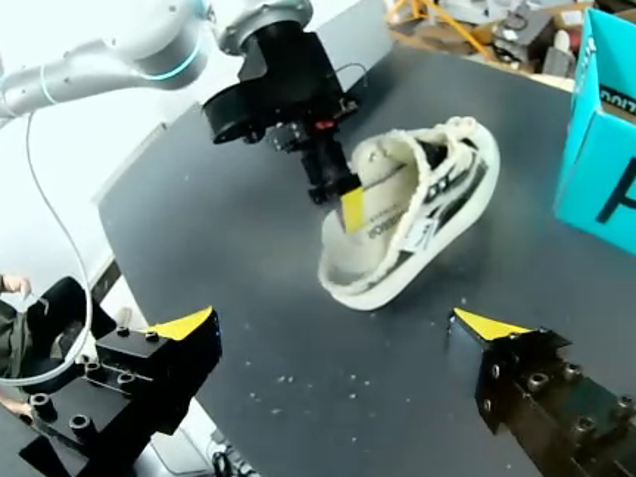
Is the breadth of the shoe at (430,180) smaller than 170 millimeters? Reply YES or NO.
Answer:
YES
